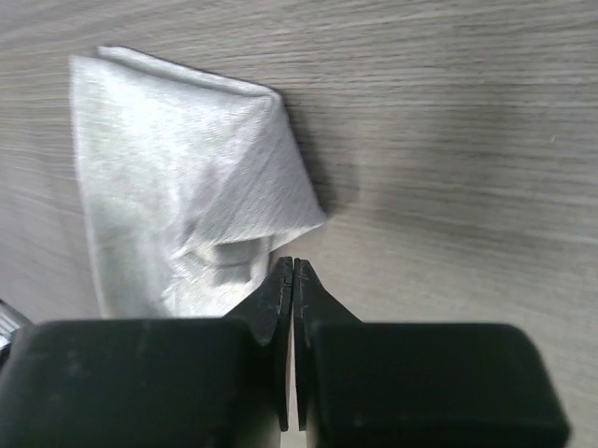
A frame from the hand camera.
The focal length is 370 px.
1. Okay, how far behind the spot at (484, 256) does the spot at (282, 123) sit in cm? Roughly is fine.
The spot at (282, 123) is farther by 2 centimetres.
2. Determine whether the spot at (582, 300) is located at a distance greater than 23 centimetres from the camera. Write 1 for yes and 0 for no.
0
3. What is the depth value of the spot at (338, 67) in cm? Roughly is fine.
Approximately 15 centimetres.
4. The spot at (568, 148) is how far from the spot at (181, 329) in cm? Roughly is fine.
About 13 centimetres, straight-line.
5. Straight-line distance, the spot at (282, 123) to the spot at (328, 15) in cm? Roughly is fine.
Roughly 5 centimetres.
6. Which one is closer to the lens, the spot at (181, 329) or the spot at (568, 148), in this image?
That would be the spot at (181, 329).
